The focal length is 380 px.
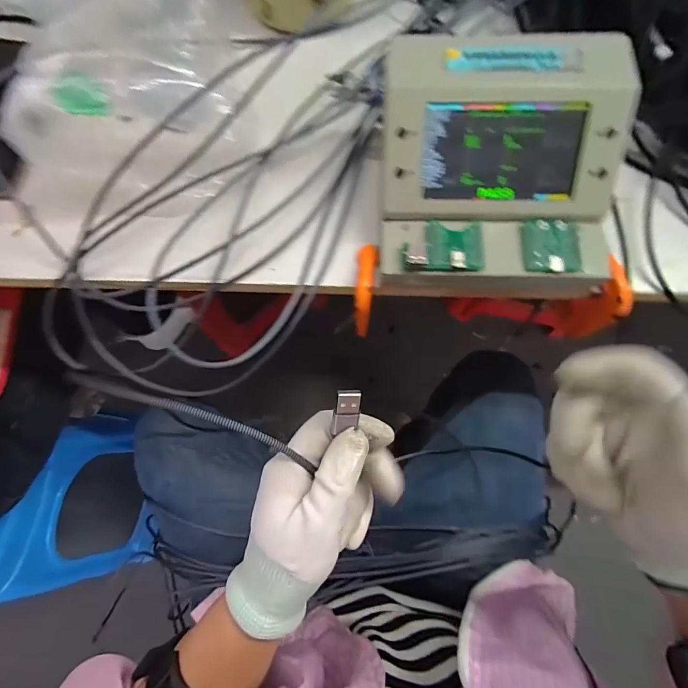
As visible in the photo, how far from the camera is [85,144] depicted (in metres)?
0.333

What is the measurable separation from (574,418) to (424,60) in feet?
0.828

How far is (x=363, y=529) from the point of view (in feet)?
0.781

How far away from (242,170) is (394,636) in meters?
0.378

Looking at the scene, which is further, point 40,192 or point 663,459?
point 40,192

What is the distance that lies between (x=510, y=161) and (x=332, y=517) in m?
0.269

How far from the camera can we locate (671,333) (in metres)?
1.146

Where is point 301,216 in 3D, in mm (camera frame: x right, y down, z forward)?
(-36, -108, 326)

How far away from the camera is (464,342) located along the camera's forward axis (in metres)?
1.095

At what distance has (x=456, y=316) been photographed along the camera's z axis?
1056 mm

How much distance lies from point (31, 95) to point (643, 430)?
1.404 feet

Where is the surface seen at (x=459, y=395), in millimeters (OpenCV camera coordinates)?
(154, 69, 511)

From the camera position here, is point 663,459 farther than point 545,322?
No

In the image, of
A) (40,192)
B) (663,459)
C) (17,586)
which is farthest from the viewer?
(17,586)

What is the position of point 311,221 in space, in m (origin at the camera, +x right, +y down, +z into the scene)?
(-0.028, -0.105, 0.327)

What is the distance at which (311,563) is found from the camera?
0.635ft

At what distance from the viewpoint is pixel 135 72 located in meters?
0.272

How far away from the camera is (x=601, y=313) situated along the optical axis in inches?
11.99

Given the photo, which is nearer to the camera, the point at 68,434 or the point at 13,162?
the point at 13,162

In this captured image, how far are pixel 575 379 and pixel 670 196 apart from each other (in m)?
0.237

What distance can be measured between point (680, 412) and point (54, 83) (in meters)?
0.425

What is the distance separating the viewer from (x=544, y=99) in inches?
10.47

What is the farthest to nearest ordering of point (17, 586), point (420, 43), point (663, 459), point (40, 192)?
point (17, 586) → point (40, 192) → point (420, 43) → point (663, 459)
